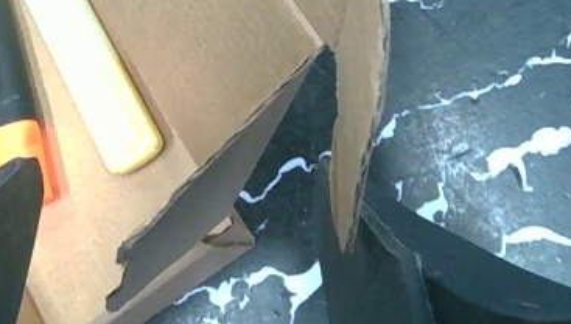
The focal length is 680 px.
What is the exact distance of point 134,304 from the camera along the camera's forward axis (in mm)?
215

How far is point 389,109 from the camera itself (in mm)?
246

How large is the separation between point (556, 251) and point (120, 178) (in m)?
0.15

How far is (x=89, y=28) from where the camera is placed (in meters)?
0.26

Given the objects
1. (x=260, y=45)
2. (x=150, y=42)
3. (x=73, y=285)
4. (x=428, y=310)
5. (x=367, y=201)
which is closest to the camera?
(x=428, y=310)

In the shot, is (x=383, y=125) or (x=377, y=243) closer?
(x=377, y=243)

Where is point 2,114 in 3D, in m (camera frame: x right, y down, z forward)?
(-0.113, -0.019, 0.257)

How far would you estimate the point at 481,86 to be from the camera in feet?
0.79

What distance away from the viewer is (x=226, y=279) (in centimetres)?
25.1

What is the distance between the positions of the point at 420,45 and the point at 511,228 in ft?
0.23

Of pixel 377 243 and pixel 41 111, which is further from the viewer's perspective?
pixel 41 111

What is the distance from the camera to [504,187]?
235 millimetres

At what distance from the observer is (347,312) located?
0.12 metres

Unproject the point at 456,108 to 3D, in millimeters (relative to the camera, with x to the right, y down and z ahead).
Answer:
(58, -19, 241)

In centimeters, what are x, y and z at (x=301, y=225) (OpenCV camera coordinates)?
(0.5, 2.2, 24.8)

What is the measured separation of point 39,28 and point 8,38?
14 mm

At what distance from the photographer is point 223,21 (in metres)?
0.16

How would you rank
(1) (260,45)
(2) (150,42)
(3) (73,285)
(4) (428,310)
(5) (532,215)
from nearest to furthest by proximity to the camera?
(4) (428,310) < (1) (260,45) < (2) (150,42) < (5) (532,215) < (3) (73,285)

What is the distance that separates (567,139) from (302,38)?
135mm

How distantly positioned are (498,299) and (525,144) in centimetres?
17.1

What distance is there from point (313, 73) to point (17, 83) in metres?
0.12

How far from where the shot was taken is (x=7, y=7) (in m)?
0.27

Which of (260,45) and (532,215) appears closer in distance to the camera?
(260,45)
